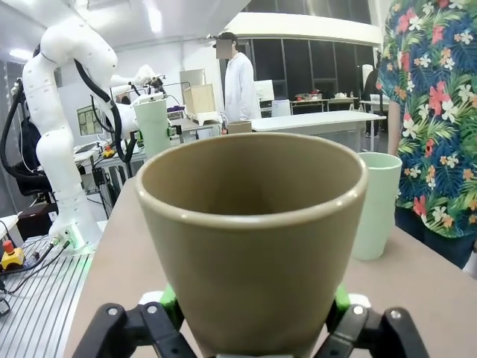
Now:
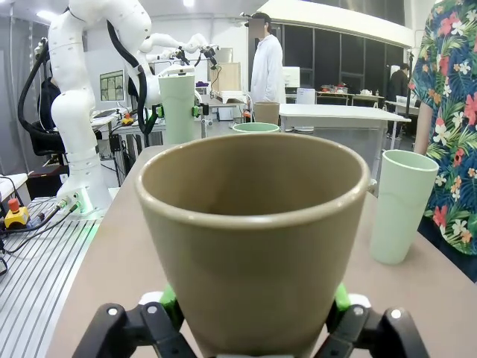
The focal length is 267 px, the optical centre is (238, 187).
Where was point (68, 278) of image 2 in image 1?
[69, 312]
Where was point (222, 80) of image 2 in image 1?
[196, 102]
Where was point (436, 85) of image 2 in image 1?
[400, 82]
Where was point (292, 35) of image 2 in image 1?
[261, 48]
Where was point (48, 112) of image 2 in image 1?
[30, 151]
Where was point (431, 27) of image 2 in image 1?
[391, 25]
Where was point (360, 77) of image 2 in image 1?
[333, 81]
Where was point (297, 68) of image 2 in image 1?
[270, 81]
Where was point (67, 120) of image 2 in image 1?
[52, 159]
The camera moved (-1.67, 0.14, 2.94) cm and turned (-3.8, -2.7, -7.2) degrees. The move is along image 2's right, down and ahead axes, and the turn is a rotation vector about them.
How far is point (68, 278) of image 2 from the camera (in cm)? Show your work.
Same point in image 1: (69, 312)
Lens distortion: too large to triangulate
Depth by eye ≈ 51.8 cm
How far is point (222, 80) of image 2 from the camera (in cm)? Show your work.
Same point in image 1: (196, 102)
Lens distortion: too large to triangulate
Depth by eye ≈ 231.8 cm
